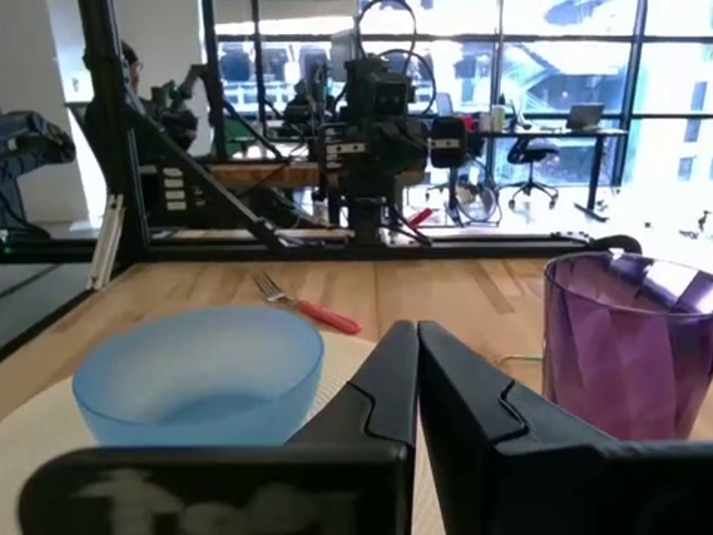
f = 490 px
Measured against the pink utensil handle at (340, 320) and the purple cup at (640, 314), the gripper tips sit closer to the purple cup.
Aligning the claw with the blue bowl at (201, 379) in the end effector's frame takes 6.4 in to the left and 7.1 in down.
The forward distance from the fingertips along the tool axis to the blue bowl at (201, 379) is 10.0 in.
